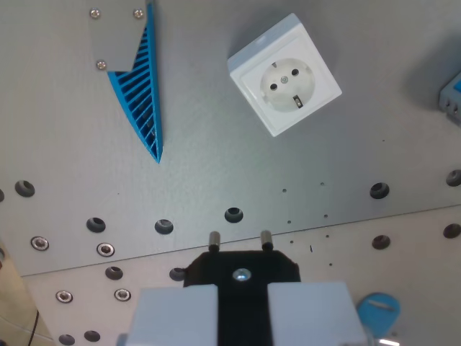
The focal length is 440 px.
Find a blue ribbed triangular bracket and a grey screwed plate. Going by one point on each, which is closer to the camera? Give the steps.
Blue ribbed triangular bracket: pixel (142, 86), depth ≈ 34.0 cm
Grey screwed plate: pixel (114, 32), depth ≈ 30.8 cm
Comparison: 30.8 < 34.0
Answer: grey screwed plate
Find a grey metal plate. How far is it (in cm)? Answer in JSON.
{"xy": [216, 166], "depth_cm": 39.9}
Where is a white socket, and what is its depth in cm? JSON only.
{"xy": [284, 74], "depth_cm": 32.9}
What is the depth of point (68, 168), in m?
0.397
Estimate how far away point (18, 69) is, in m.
0.357
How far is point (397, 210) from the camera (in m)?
0.426
